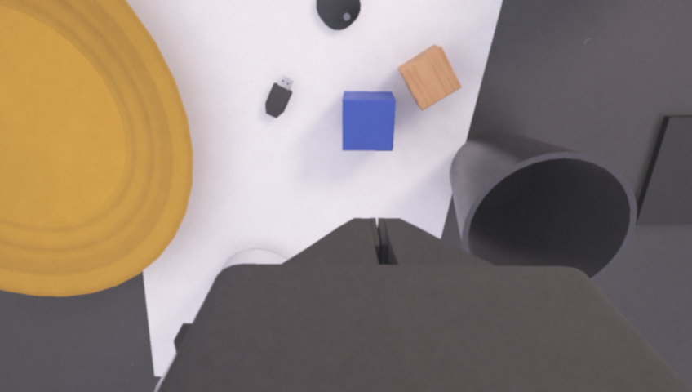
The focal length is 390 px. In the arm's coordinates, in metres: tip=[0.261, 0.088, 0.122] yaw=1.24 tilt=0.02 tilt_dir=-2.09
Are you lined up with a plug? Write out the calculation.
Plug: at (280, 96)
Spot straight below the gripper: (367, 140)
Gap right in the picture ≈ -0.057 m
Gap up in the picture ≈ 0.021 m
Picture right, in the arm's axes = (cos(yaw), sin(yaw)) = (cos(1.24), sin(1.24)) = (0.325, 0.946)
Picture up, in the arm's axes = (-sin(yaw), cos(yaw)) = (-0.946, 0.325)
Move = gap right × picture right + gap up × picture up = -0.057 × (0.325, 0.946) + 0.021 × (-0.946, 0.325) = (-0.038, -0.047) m
Target = tip + move = (0.261, 0.088) + (-0.038, -0.047) = (0.223, 0.041) m
Length of the move = √((-0.038)² + (-0.047)²) = 0.060 m
Lined up (within 0.02 m)? 0.060 ≥ 0.02, so no
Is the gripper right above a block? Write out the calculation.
Block: at (368, 121)
Spot straight below the gripper: (367, 140)
Gap right in the picture ≈ 0.000 m
Gap up in the picture ≈ 0.012 m
Picture right, in the arm's axes = (cos(yaw), sin(yaw)) = (cos(1.24), sin(1.24)) = (0.325, 0.946)
Picture up, in the arm's axes = (-sin(yaw), cos(yaw)) = (-0.946, 0.325)
Move = gap right × picture right + gap up × picture up = 0.000 × (0.325, 0.946) + 0.012 × (-0.946, 0.325) = (-0.011, 0.004) m
Target = tip + move = (0.261, 0.088) + (-0.011, 0.004) = (0.250, 0.092) m
Length of the move = √((-0.011)² + 0.004²) = 0.012 m
Lined up (within 0.02 m)? 0.012 < 0.02, so yes
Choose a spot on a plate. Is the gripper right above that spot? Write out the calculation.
Plate: at (86, 147)
Spot straight below the gripper: (367, 140)
Gap right in the picture ≈ -0.194 m
Gap up in the picture ≈ -0.017 m
Picture right, in the arm's axes = (cos(yaw), sin(yaw)) = (cos(1.24), sin(1.24)) = (0.325, 0.946)
Picture up, in the arm's axes = (-sin(yaw), cos(yaw)) = (-0.946, 0.325)
Move = gap right × picture right + gap up × picture up = -0.194 × (0.325, 0.946) + (-0.017) × (-0.946, 0.325) = (-0.047, -0.189) m
Target = tip + move = (0.261, 0.088) + (-0.047, -0.189) = (0.214, -0.101) m
Length of the move = √((-0.047)² + (-0.189)²) = 0.195 m
Lined up (within 0.02 m)? 0.195 ≥ 0.02, so no
